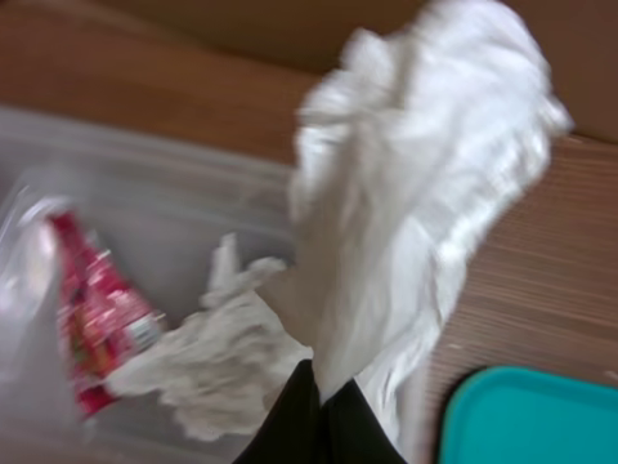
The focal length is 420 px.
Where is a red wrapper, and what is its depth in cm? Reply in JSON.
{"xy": [108, 317], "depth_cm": 28.7}
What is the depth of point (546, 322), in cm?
32.2
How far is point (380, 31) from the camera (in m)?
0.320
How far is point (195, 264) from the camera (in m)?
0.321
